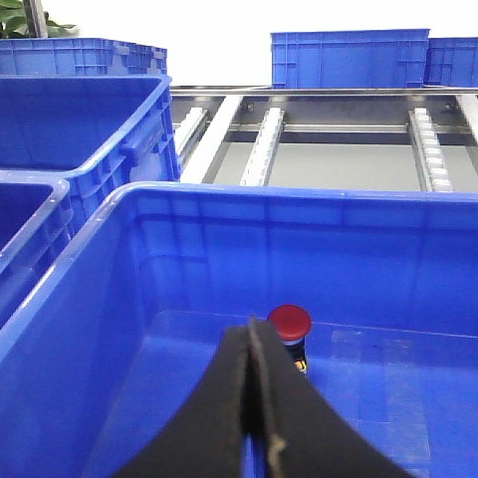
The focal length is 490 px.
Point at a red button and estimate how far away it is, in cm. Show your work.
Location: (290, 319)
Edge pixels: (281, 305), (302, 337)
Size in pixels = sqrt((302 - 281)^2 + (337 - 305)^2) = 38 px
Physical size ≈ 3.5 cm
Depth = focal length * physical size / size in pixels = 490 * 3.5 / 38 = 45.1 cm
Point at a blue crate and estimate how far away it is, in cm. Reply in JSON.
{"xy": [429, 293], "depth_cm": 46.1}
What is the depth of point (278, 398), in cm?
8.1
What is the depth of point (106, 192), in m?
0.541
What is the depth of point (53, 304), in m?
0.347
